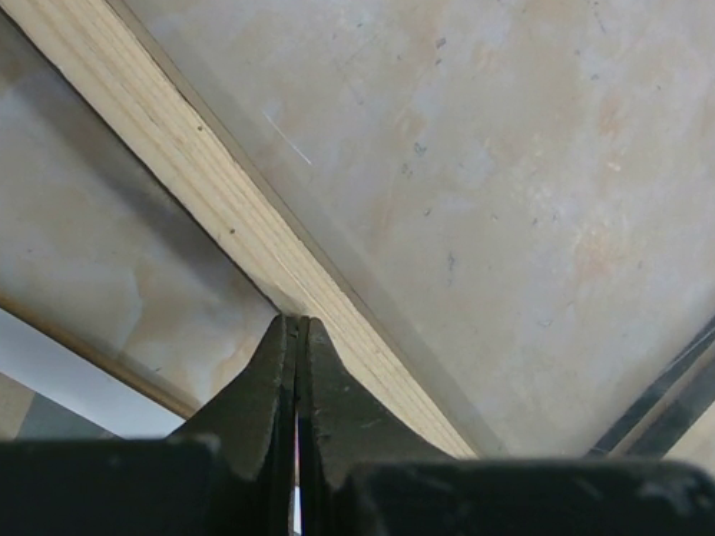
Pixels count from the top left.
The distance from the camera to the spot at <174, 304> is one hundred fifty-two millimetres.
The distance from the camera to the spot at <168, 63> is one hundred thirty millimetres.
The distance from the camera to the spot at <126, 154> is one hundred thirty-four millimetres.
